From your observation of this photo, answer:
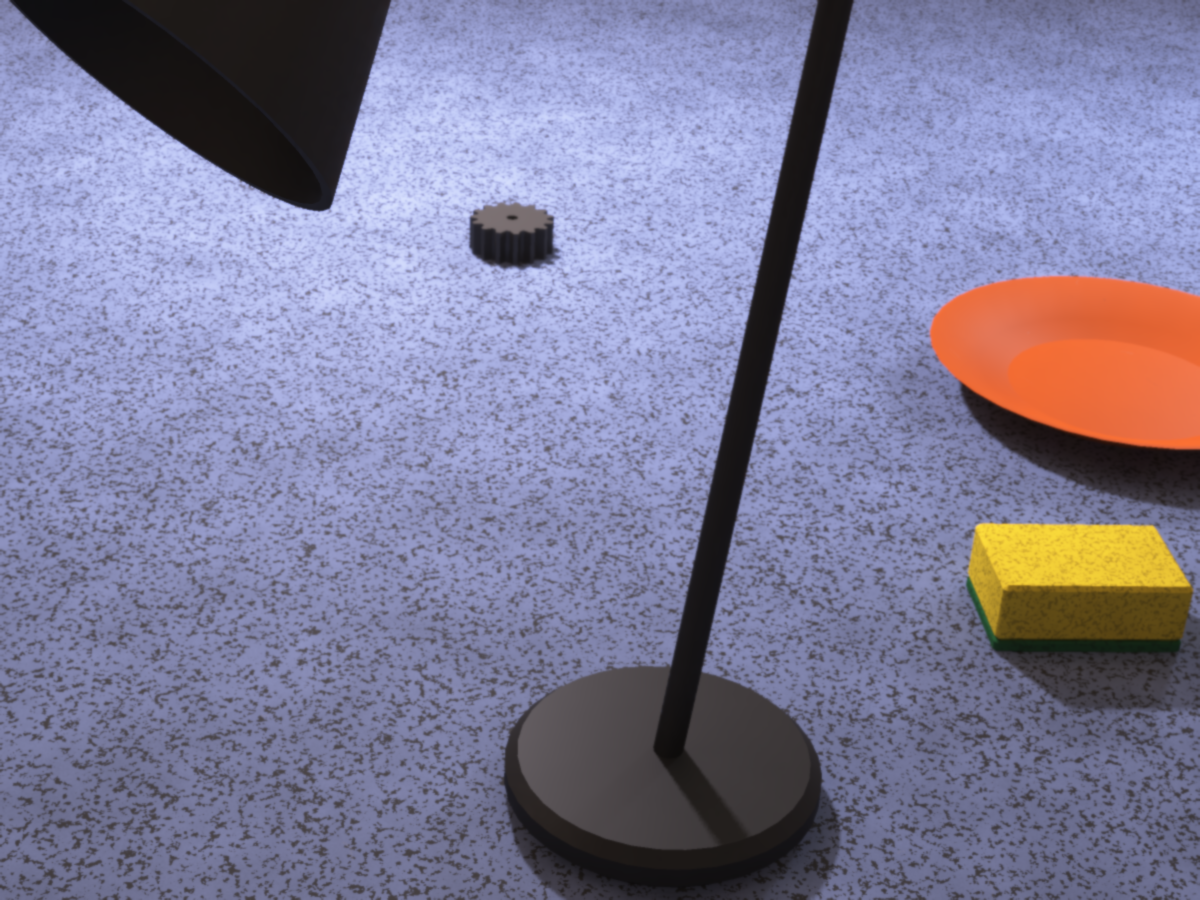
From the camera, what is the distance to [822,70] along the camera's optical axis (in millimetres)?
636

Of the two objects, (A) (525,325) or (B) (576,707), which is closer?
(B) (576,707)

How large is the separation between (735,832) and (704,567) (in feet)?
0.322

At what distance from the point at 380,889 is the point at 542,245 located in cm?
58.7

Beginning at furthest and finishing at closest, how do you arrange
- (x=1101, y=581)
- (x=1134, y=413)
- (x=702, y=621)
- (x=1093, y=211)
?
1. (x=1093, y=211)
2. (x=1134, y=413)
3. (x=1101, y=581)
4. (x=702, y=621)

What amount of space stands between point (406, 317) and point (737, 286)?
0.212 meters

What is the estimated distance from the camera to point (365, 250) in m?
1.197

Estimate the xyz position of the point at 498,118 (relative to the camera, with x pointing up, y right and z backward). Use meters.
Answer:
(0.252, -0.077, -1.431)

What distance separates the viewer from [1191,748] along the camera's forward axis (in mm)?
782

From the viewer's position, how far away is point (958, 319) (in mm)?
1100

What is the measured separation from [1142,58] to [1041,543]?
0.933 meters

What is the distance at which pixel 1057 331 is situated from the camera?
112.5 centimetres

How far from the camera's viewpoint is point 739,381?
67.7 centimetres

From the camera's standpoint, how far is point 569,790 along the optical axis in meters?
0.710

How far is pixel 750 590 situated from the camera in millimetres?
871

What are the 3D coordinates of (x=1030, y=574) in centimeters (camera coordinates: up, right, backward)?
(-5.5, 19.0, -83.0)

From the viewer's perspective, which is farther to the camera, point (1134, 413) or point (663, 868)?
point (1134, 413)

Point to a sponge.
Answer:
(1077,588)
